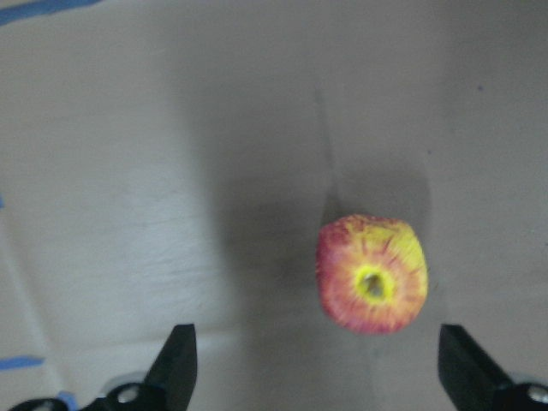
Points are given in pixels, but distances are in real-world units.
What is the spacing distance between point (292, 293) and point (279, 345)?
0.043 m

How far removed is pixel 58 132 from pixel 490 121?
282 mm

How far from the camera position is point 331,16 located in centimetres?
24.2

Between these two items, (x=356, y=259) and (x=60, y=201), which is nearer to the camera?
(x=356, y=259)

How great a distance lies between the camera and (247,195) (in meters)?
0.271

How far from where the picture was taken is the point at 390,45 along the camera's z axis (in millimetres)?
245

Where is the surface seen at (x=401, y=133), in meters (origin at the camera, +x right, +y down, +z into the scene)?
(0.077, -0.046, 0.257)

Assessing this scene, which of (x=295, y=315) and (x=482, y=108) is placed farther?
(x=295, y=315)

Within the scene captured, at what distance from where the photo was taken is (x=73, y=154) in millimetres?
269

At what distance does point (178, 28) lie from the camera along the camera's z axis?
9.73 inches

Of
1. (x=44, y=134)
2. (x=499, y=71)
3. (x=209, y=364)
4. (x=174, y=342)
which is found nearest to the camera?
(x=174, y=342)

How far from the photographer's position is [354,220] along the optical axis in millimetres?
220

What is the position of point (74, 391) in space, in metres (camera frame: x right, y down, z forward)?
(-0.163, 0.148, 0.315)

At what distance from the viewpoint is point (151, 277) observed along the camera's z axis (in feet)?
0.946

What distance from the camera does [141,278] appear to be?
11.37 inches

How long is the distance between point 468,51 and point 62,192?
0.281 metres

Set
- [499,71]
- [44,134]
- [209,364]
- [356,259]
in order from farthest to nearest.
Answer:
1. [209,364]
2. [44,134]
3. [499,71]
4. [356,259]

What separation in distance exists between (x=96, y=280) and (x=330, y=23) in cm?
23.8

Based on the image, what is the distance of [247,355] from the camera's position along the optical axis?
300 mm

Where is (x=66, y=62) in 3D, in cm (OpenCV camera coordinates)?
(-13.8, -9.1, 25.5)

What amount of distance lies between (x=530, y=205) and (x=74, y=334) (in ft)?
1.112

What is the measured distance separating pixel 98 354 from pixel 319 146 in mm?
229

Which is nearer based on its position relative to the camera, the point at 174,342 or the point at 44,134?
the point at 174,342
